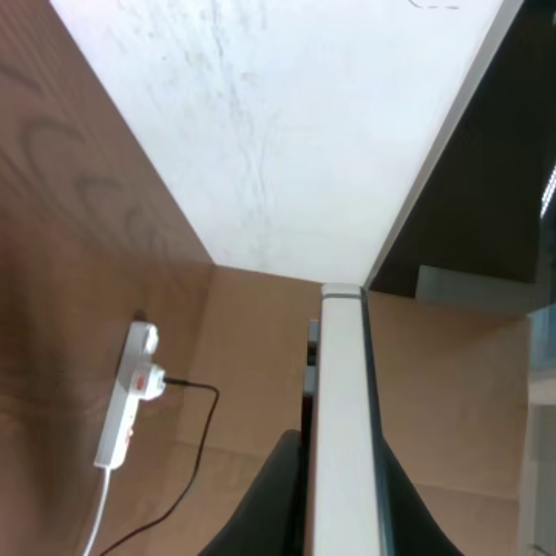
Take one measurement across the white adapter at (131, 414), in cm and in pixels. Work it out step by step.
True size ≈ 20.4 cm
Endpoints: (118, 467), (155, 327)
Size in the image = √((155 - 118)² + (467 - 327)²) = 145 px
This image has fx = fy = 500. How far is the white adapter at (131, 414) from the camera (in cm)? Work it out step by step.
Distance = focal length × true size / size in the image = 500 × 20.4 / 145 = 70.3 cm
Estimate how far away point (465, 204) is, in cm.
81.2
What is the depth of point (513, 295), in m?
1.189
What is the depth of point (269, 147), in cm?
56.7
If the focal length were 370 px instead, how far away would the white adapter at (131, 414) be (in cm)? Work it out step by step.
Distance = focal length × true size / size in the image = 370 × 20.4 / 145 = 52.1 cm
